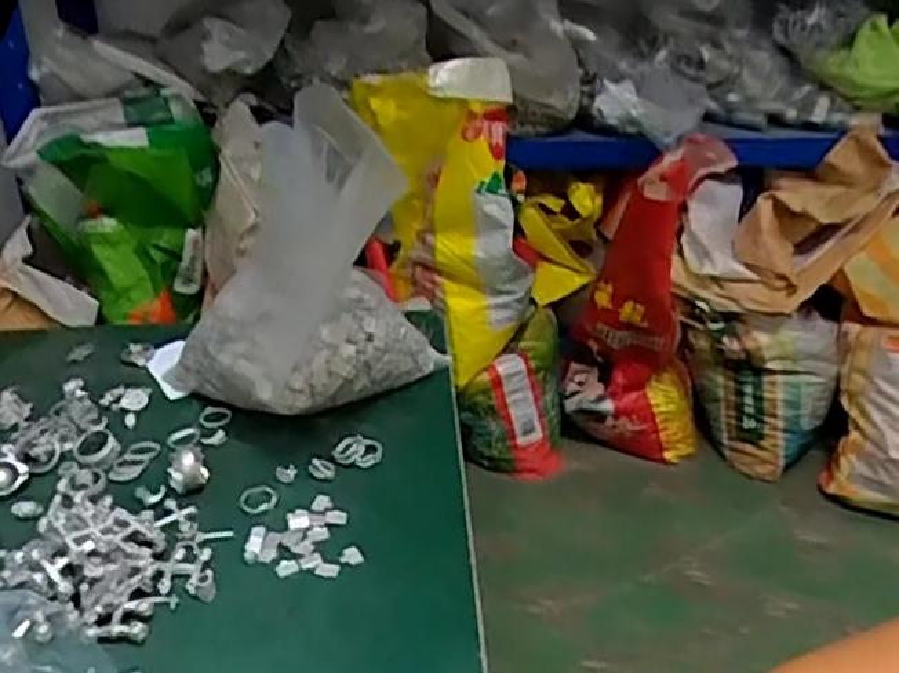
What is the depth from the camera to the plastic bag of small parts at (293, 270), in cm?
59.4
